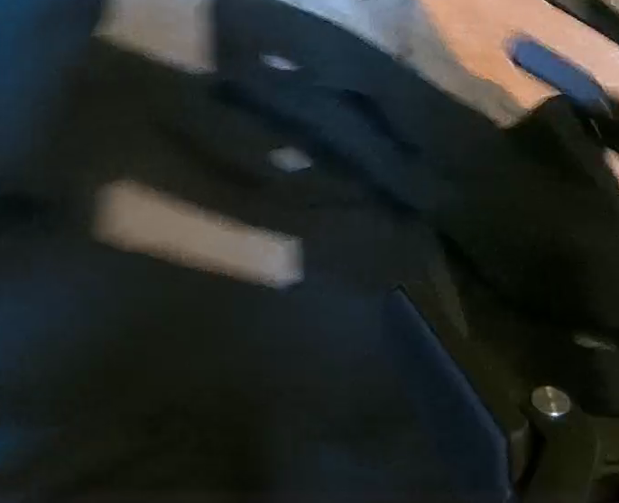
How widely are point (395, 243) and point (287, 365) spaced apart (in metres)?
0.096

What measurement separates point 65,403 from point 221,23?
23.5 centimetres

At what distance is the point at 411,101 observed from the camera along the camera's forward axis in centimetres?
35.7

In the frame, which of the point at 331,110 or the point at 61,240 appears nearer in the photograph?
the point at 61,240

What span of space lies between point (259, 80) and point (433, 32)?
0.260 meters

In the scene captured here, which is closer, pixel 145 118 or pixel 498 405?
pixel 498 405

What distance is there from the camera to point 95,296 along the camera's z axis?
187 millimetres

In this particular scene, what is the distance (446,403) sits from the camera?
3.64 inches

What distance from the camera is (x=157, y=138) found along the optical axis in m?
0.235

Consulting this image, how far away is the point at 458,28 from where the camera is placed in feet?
1.710

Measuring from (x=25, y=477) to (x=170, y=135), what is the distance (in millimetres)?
157

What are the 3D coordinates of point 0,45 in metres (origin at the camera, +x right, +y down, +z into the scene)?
(-0.137, -0.090, 0.210)

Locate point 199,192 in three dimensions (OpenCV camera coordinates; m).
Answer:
(-0.047, -0.025, 0.234)

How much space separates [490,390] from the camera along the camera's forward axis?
0.084m

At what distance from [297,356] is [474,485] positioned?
14.3 cm

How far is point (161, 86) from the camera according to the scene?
25.2cm

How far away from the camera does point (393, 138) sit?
0.327 meters

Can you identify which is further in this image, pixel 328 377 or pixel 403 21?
pixel 403 21

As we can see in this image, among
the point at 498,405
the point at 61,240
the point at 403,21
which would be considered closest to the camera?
the point at 498,405

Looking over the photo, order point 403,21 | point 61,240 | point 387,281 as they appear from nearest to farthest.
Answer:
1. point 61,240
2. point 387,281
3. point 403,21

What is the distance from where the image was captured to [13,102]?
20.2 centimetres

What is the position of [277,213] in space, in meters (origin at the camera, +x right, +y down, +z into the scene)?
(-0.014, -0.017, 0.251)
